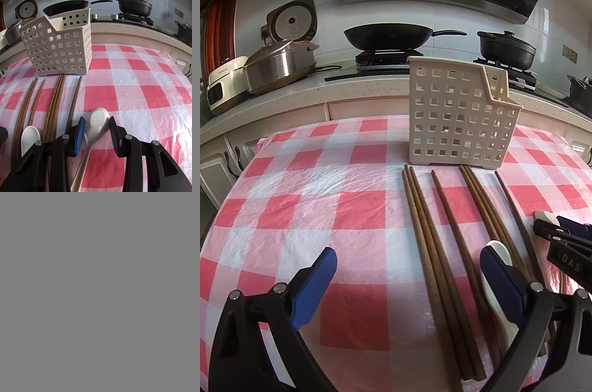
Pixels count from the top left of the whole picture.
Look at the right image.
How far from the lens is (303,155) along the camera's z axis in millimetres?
301

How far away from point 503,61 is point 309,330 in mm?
838

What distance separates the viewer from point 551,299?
49 mm

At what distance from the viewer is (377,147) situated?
305 mm

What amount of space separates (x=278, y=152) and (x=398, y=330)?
0.372m

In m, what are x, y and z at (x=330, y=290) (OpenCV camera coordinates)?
(-0.058, 0.082, 0.141)

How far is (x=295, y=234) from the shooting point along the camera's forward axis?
7.21 inches

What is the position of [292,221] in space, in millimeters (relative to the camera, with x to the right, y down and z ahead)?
(-124, 29, 197)

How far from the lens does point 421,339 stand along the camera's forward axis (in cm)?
11.0

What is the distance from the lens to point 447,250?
6.56 inches

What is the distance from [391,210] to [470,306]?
12.9 centimetres

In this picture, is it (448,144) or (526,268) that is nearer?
(526,268)

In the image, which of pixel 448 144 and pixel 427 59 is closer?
pixel 427 59

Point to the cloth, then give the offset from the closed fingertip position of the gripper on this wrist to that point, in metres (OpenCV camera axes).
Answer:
(289, 192), offset (-0.159, -0.041, 0.102)

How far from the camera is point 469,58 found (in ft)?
2.430

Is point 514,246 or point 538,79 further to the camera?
point 538,79

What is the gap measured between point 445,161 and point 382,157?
0.096 m

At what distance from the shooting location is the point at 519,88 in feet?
1.382
